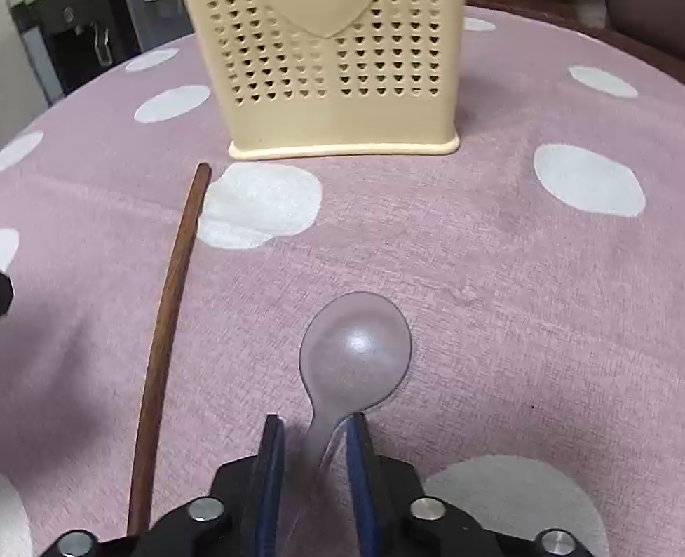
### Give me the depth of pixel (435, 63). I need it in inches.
Approximately 7.6 inches

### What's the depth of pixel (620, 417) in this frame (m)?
Approximately 0.120 meters

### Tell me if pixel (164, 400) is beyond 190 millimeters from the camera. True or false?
False

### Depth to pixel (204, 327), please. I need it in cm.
Approximately 16.0 centimeters

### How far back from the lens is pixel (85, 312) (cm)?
Approximately 17.1 centimeters

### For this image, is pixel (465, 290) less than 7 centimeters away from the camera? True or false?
False

